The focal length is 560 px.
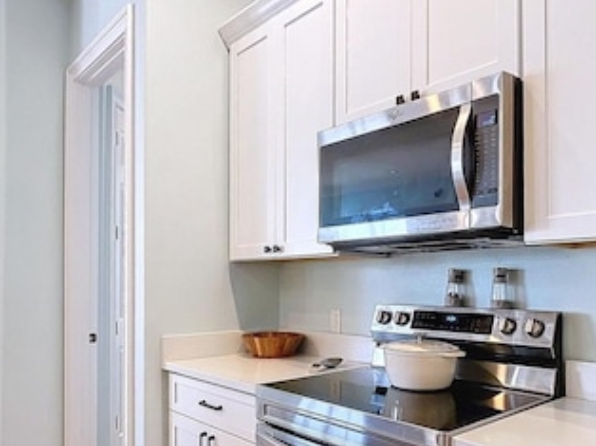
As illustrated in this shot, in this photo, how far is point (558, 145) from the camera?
4.72 ft

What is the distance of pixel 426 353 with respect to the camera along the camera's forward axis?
1676 mm

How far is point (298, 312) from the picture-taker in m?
2.75

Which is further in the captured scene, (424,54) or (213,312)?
(213,312)

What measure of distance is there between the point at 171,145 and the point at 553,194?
168 centimetres

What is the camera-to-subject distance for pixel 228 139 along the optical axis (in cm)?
277

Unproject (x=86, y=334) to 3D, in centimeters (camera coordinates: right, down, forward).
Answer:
(-121, 66, 333)

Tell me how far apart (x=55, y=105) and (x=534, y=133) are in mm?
2896

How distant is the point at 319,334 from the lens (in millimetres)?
2579

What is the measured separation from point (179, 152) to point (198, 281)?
1.91 ft

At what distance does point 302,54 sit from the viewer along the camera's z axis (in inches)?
92.6

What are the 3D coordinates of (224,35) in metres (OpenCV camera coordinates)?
(-0.33, -0.87, 2.77)

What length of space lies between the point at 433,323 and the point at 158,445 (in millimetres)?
1331

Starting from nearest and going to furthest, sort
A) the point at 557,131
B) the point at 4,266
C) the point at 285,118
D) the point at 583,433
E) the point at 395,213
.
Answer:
the point at 583,433
the point at 557,131
the point at 395,213
the point at 285,118
the point at 4,266

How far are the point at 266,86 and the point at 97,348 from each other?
1887mm

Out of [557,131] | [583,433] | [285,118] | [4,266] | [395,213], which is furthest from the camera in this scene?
[4,266]

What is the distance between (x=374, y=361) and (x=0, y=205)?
2332 millimetres

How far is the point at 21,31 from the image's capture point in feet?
11.3

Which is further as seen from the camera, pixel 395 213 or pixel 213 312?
pixel 213 312

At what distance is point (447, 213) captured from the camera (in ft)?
5.33

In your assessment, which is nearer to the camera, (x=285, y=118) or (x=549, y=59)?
(x=549, y=59)

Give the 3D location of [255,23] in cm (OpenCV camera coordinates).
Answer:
(-18, -89, 264)

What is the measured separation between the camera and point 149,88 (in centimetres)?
252
